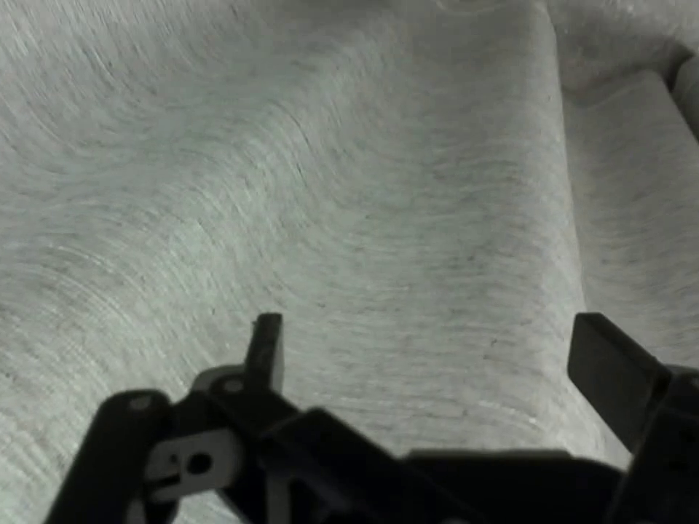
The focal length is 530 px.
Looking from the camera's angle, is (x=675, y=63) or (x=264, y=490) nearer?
(x=264, y=490)

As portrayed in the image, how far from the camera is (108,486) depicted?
8.4 cm

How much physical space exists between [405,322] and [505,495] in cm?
31.7

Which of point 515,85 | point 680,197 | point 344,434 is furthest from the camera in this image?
point 515,85

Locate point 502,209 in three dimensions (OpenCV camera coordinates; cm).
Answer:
(15.0, -5.2, 53.5)

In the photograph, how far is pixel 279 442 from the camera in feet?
0.297

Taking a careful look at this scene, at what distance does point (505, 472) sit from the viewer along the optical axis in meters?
0.093

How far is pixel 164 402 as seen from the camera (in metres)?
0.106

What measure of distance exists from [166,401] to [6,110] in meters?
0.411

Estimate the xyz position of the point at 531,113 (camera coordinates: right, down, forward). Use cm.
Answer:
(23.9, -19.7, 72.2)

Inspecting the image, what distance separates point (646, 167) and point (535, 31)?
1.641 feet

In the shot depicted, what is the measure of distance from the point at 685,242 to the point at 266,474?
0.586 meters

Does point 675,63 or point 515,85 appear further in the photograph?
point 675,63

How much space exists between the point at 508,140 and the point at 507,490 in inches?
24.56

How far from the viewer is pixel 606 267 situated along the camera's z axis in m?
0.506

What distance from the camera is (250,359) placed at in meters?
0.128

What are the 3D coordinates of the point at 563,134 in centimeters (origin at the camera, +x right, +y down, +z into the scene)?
(29.8, -17.8, 76.3)

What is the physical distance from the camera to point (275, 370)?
0.441 ft

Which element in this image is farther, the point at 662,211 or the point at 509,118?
the point at 509,118

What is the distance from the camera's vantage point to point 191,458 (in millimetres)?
111

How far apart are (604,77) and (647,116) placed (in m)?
0.279

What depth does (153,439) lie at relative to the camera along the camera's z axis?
0.097m

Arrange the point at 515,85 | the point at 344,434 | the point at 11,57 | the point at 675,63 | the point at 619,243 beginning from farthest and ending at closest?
the point at 675,63 → the point at 515,85 → the point at 619,243 → the point at 11,57 → the point at 344,434
